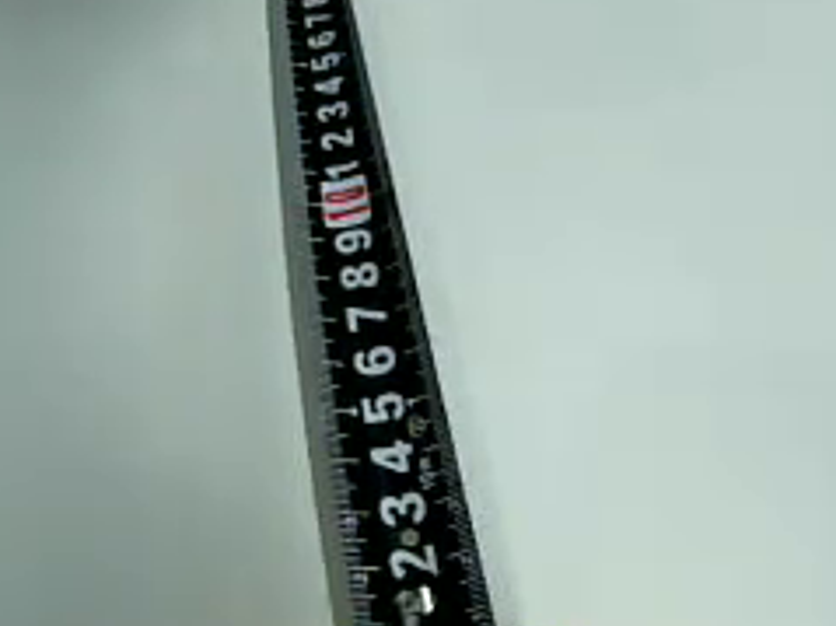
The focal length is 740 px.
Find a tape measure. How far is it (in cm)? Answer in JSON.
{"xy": [386, 473], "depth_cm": 13.3}
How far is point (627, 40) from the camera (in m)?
0.212
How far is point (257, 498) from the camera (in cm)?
14.4
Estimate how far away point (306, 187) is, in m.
0.174
